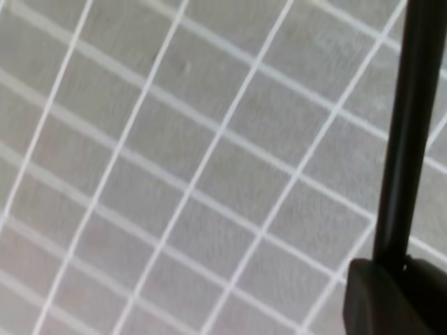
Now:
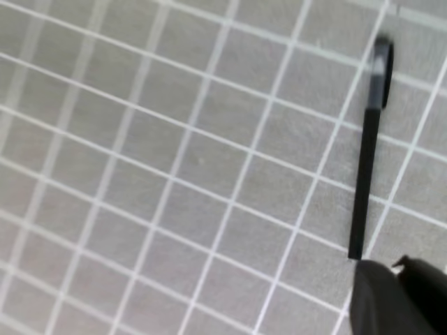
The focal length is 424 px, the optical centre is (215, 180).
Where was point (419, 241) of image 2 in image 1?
out of view
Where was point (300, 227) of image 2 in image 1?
[302, 173]
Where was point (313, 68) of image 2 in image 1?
out of view
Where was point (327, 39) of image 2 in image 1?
out of view
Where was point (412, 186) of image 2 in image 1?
out of view
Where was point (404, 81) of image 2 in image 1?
out of view
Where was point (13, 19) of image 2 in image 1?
out of view
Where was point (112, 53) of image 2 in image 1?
out of view
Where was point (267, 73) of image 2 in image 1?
out of view
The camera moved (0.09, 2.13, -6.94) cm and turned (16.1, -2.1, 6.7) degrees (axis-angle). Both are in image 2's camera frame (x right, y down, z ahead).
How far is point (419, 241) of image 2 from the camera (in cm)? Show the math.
In image 1: out of view, so can't triangulate
Depth ≈ 28.5 cm
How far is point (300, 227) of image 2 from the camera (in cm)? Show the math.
In image 1: (302, 173)
Lens distortion: small
Without the rotation = (302, 173) rotated by (-16.1, 2.1, -6.7) degrees = (327, 283)
Disparity in y = 283 − 227 = 56 px
Pixels from centre = 283 − 180 = 103 px
Depth = (focal length × move down − pixels from centre × move ahead) / disparity = (424 × 2.13 − 103 × (-6.94)) / 56 = (903.12 − (-714.82)) / 56 = 1617.94 / 56 = 28.9 cm
